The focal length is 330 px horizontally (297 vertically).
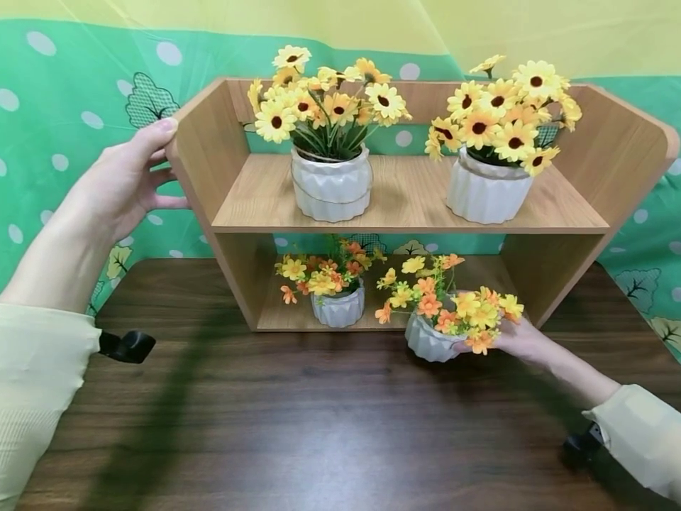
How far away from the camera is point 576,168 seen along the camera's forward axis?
0.44 m

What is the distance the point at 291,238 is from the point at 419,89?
379mm

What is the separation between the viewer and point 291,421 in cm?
46.9

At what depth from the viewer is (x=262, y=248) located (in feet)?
2.04

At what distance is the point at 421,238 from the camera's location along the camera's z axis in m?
0.68

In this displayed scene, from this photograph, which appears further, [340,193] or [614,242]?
[614,242]

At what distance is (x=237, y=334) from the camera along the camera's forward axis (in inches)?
23.26

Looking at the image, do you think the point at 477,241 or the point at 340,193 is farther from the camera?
the point at 477,241

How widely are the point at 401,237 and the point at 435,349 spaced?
295 mm

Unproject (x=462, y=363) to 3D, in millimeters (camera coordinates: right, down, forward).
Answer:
(193, 189, 507)

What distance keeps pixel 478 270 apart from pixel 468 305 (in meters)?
0.36

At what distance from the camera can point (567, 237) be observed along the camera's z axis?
0.44 metres

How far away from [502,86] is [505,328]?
31.1 cm

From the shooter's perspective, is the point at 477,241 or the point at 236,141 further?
the point at 477,241

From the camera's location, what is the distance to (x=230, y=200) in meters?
0.44

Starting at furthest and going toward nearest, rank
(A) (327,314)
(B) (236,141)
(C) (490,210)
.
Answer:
(A) (327,314) > (B) (236,141) > (C) (490,210)

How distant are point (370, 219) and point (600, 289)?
0.54 m

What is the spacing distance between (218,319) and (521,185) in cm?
54.0

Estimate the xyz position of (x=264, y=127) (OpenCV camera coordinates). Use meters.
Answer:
(-0.067, -0.128, 0.305)

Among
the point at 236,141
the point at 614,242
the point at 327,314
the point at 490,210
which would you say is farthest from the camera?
the point at 614,242

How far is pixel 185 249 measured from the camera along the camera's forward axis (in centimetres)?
71.8

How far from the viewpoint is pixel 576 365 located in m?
0.37

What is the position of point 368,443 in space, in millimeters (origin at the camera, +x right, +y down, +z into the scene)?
(39, 279, 441)
